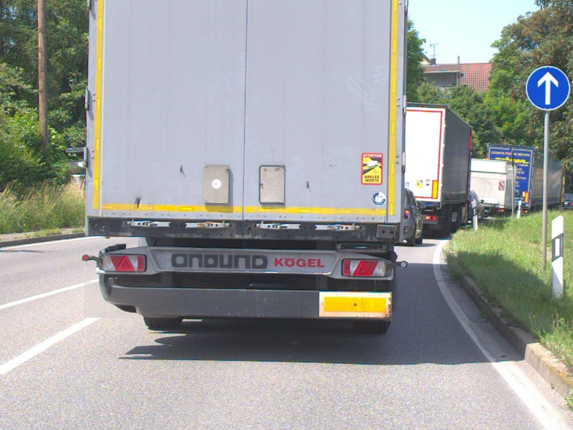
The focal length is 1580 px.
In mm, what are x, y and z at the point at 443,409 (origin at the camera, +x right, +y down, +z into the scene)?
(1026, 1263, 10304)

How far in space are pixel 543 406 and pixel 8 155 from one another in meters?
29.9

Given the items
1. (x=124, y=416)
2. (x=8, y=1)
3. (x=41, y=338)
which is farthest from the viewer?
(x=8, y=1)

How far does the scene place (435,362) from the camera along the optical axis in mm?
12981

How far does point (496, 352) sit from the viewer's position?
13.9 meters

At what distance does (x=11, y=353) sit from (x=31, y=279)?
891cm

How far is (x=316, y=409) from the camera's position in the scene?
1040cm

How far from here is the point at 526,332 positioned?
14.4 metres

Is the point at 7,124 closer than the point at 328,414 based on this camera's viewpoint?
No

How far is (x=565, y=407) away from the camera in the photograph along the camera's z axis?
10.6 meters

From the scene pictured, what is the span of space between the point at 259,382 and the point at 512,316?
189 inches

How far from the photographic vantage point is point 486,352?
13910 millimetres

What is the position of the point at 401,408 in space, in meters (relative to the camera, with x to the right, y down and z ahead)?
(0.76, 1.28, 10.48)

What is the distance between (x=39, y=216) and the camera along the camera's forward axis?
37.7 metres

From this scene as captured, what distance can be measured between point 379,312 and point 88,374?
2.32 m

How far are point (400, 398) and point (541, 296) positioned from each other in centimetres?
648

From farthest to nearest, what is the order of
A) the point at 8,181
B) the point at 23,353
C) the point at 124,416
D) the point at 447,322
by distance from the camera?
the point at 8,181
the point at 447,322
the point at 23,353
the point at 124,416

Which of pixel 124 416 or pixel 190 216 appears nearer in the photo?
pixel 124 416

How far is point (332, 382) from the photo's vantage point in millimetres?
11820

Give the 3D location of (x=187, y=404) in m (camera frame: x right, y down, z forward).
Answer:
(-0.66, 1.25, 10.47)

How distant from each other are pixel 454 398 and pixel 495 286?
27.2ft

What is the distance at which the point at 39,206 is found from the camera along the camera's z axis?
37682mm

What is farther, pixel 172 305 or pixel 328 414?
pixel 172 305
